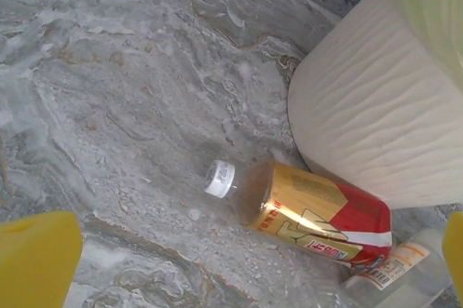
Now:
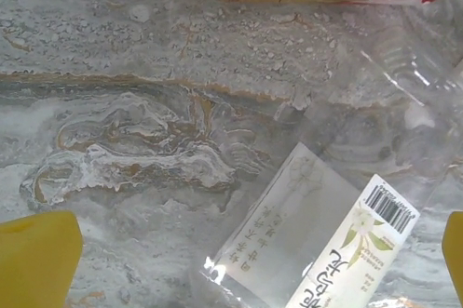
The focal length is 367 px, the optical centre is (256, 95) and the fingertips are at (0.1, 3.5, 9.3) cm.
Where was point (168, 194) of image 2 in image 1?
out of view
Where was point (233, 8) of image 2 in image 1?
[245, 230]
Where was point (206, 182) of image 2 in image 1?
out of view
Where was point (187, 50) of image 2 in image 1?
[211, 247]
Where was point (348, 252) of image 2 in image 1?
out of view
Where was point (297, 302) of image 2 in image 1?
out of view
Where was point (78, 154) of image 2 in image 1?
[126, 291]
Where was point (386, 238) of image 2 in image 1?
out of view
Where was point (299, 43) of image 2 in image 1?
[274, 265]
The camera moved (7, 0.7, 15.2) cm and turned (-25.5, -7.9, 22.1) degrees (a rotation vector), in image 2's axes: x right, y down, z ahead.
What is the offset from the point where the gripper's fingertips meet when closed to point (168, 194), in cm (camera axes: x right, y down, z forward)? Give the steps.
In image 1: out of view, so can't triangulate
Estimated depth ≈ 19.2 cm
Right of the camera = (x − centre x) × depth / focal length = (168 − 256) × 19.2 / 367 = -4.6 cm
Down from the camera = (y − centre y) × depth / focal length = (194 − 95) × 19.2 / 367 = 5.2 cm
Offset = (right, down, depth) − fingertips = (-4.6, 5.2, 19.2) − (0.1, 3.5, 9.3) = (-4.7, 1.7, 9.9) cm
Between the fingers? no
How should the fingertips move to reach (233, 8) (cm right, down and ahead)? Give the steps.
In image 1: (245, 230)
Lens distortion: small
Corrected for the turn = (245, 230) rotated by (25.5, 7.9, -22.1) degrees = (313, 50)
Parallax in x = 313 − 233 = 80 px
Pixels from centre = 313 − 256 = 57 px
Depth = (focal length × move right − pixels from centre × move ahead) / parallax = (367 × 7 − 57 × 15.2) / 80 = (2569 − 866.4) / 80 = 1702.6 / 80 = 21.3 cm
Right of the camera = (x − centre x) × depth / focal length = (233 − 256) × 21.3 / 367 = -1.3 cm
Down from the camera = (y − centre y) × depth / focal length = (8 − 95) × 21.3 / 367 = -5.0 cm
Offset = (right, down, depth) − fingertips = (-1.3, -5.0, 21.3) − (0.1, 3.5, 9.3) = (-1.4, -8.5, 12.0) cm
Between the fingers? no
